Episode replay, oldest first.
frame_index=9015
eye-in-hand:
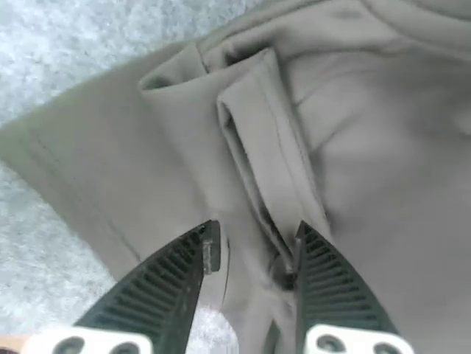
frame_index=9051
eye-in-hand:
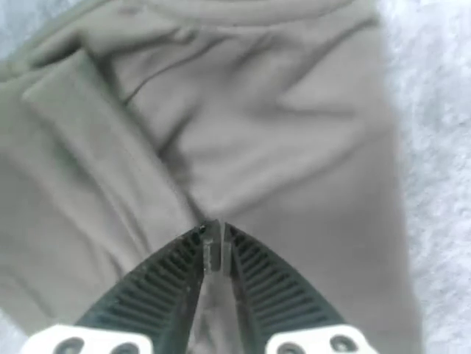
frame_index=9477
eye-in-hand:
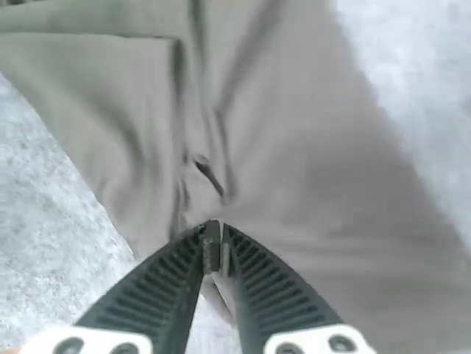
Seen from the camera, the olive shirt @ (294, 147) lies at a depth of 18.2 cm.
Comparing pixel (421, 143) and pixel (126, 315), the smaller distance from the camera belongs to pixel (126, 315).
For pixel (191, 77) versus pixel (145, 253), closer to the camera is pixel (191, 77).
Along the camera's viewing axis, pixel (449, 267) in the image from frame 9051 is 17.2 cm out.
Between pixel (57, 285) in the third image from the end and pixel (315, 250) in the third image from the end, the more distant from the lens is pixel (57, 285) in the third image from the end.
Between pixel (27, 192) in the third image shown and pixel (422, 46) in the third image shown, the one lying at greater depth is pixel (27, 192) in the third image shown.
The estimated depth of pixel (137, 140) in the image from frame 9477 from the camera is 18.1 cm.
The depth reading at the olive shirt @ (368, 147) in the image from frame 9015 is 13.0 cm.
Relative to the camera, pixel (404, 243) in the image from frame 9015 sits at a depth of 14.9 cm.
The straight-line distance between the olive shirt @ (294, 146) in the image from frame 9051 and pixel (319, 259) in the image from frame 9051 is 5.7 cm.
